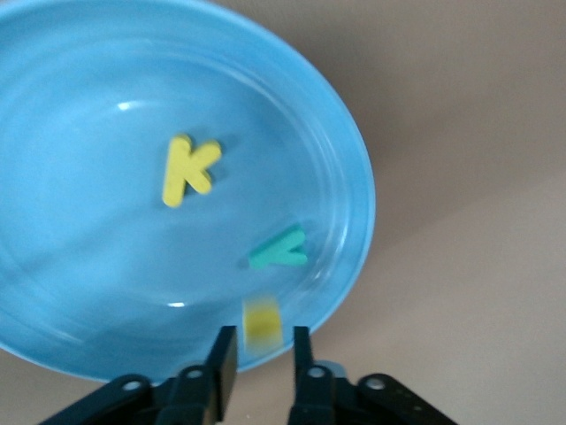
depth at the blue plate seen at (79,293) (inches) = 7.1
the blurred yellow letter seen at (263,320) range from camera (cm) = 19.7
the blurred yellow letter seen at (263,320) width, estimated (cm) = 2.2
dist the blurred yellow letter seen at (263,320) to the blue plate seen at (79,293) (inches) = 3.9
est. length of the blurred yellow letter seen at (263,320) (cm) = 3.2
